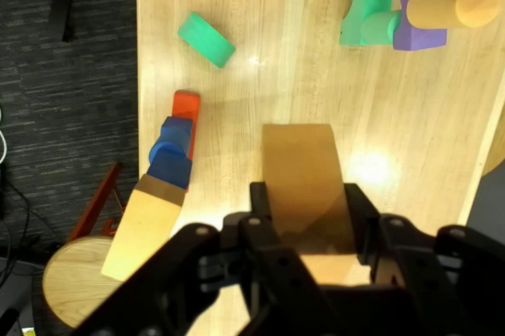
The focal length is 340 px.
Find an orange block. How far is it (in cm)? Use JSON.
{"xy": [186, 99], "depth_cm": 49.0}
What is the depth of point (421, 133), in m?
0.586
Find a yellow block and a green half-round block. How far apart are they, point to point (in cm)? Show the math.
Yellow block: pixel (433, 14), depth ≈ 30.0 cm
Green half-round block: pixel (198, 34), depth ≈ 46.2 cm
Offset across the image ≈ 23.1 cm
Depth offset = 46.2 - 30.0 = 16.2 cm
Straight-line distance = sqrt(offset across the image^2 + depth offset^2) = sqrt(23.1^2 + 16.2^2) = 28.2 cm
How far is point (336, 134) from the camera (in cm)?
57.1
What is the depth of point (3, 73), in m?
1.349
